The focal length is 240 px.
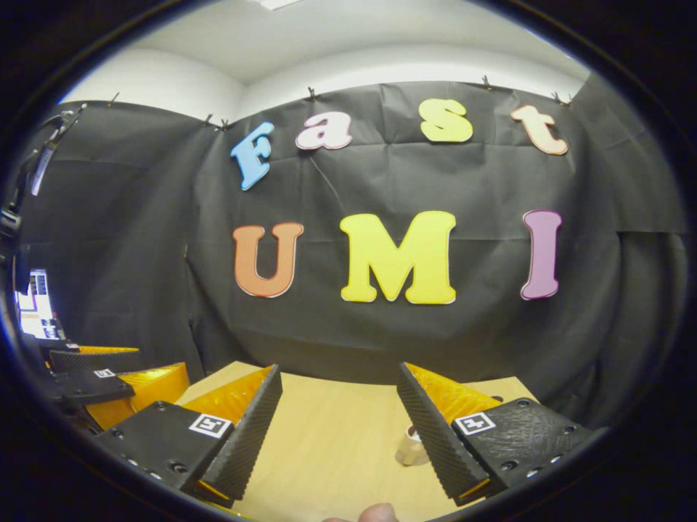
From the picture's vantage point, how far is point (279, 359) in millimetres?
870

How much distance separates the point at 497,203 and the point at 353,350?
2.474 feet

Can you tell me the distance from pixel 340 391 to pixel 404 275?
1.618 feet

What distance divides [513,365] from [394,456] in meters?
0.559

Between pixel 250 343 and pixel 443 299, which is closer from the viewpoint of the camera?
pixel 443 299

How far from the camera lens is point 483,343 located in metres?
0.657

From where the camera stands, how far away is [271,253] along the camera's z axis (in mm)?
895

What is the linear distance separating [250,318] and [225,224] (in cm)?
49.2

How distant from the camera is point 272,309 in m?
0.889

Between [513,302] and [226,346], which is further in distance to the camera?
[226,346]

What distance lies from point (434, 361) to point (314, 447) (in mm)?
498

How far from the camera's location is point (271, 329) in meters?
0.885

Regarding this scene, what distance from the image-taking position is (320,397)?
656 millimetres

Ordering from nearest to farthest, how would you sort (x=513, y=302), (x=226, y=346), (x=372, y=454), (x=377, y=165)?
(x=372, y=454) → (x=513, y=302) → (x=377, y=165) → (x=226, y=346)

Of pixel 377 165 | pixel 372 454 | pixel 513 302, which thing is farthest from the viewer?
pixel 377 165

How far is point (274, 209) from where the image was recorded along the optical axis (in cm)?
90.9

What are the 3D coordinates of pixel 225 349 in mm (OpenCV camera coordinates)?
(-577, 458, 945)

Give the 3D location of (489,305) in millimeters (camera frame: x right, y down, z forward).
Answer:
(446, 145, 648)

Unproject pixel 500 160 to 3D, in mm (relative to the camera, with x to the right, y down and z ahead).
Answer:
(535, -416, 650)

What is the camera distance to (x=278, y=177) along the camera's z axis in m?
0.906

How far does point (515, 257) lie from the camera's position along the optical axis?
625mm

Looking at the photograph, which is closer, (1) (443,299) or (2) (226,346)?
(1) (443,299)

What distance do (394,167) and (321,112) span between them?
47.6cm
